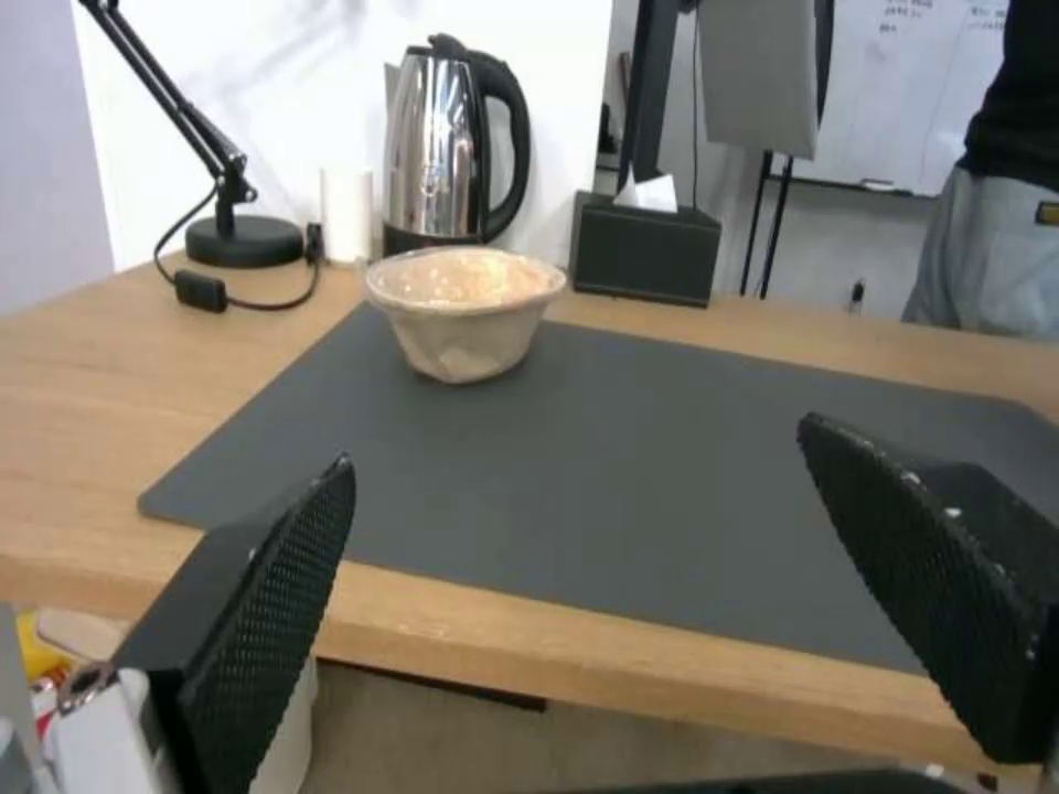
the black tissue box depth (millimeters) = 757
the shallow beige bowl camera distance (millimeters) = 422
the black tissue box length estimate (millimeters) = 205
